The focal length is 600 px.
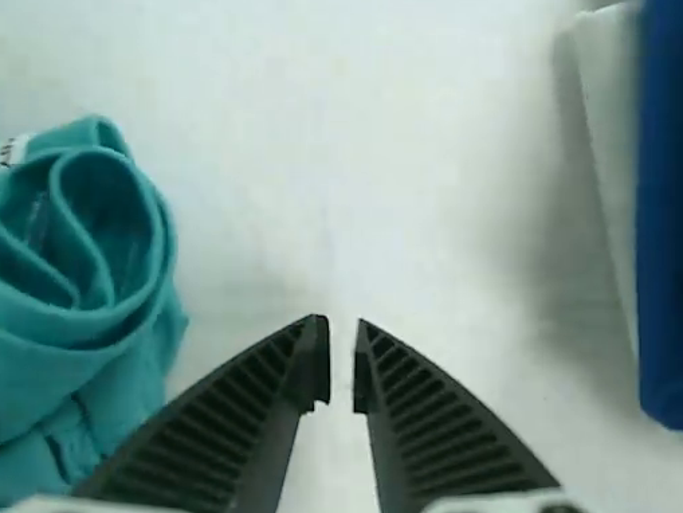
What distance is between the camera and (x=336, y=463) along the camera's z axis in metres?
0.15

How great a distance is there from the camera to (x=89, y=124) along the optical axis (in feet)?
0.47

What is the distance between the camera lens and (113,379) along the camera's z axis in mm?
143

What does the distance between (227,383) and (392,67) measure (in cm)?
9.7

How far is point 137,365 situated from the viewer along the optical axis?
145 mm

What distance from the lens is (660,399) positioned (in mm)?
122

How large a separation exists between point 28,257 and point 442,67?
110 mm

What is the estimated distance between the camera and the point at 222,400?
101 mm

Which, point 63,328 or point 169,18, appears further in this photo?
point 169,18

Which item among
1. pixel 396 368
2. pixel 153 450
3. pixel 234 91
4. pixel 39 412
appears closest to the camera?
pixel 153 450

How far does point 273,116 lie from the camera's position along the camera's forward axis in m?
0.16

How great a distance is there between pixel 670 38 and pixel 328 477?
129 mm

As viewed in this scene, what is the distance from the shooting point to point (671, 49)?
12.9 centimetres

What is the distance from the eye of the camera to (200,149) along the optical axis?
16.2 cm

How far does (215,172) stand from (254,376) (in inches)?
2.75

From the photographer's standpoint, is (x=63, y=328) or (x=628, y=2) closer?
(x=63, y=328)

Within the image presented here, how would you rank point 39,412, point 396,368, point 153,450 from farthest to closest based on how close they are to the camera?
point 39,412, point 396,368, point 153,450

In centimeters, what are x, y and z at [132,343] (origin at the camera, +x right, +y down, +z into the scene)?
(-4.7, 1.9, 13.7)

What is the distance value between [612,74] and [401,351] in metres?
0.09

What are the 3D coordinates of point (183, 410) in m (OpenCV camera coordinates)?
(-0.025, 0.025, 0.099)

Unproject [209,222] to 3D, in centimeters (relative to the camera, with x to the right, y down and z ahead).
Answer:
(-3.4, -0.9, 16.0)

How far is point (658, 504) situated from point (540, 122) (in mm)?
99

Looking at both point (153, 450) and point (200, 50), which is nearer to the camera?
point (153, 450)
